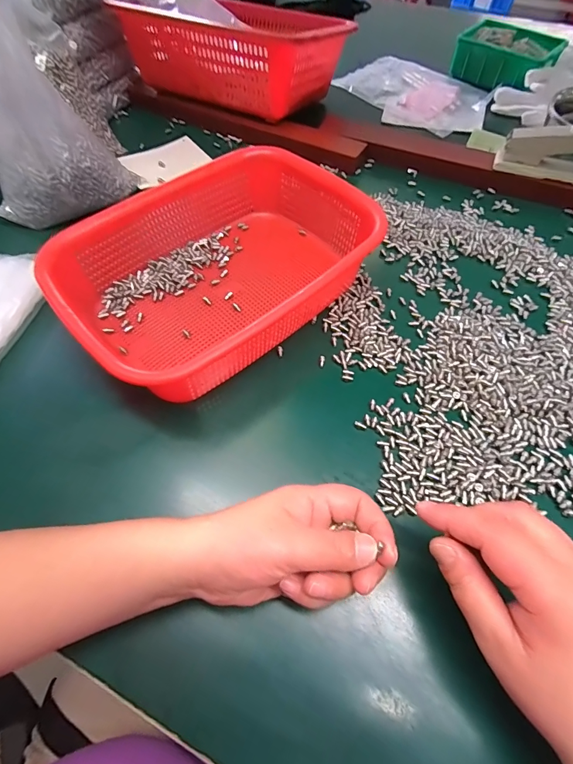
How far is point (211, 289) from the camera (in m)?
0.320
